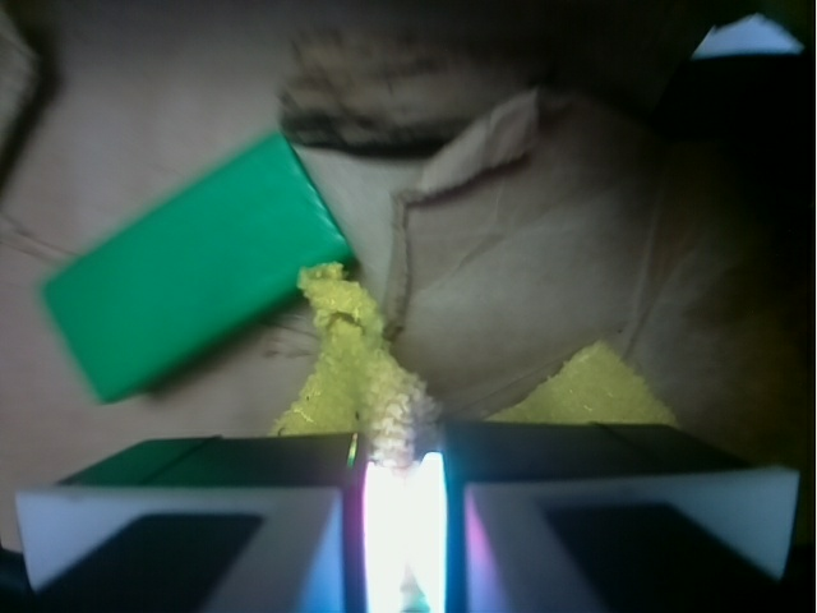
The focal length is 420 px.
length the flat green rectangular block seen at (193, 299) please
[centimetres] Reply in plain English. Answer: The object referred to as the flat green rectangular block seen at (193, 299) is roughly 5.9 centimetres long.
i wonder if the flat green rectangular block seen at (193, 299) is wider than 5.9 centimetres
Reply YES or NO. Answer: NO
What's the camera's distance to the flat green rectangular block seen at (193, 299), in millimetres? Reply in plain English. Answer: Looking through the camera, the flat green rectangular block seen at (193, 299) is about 82 millimetres away.
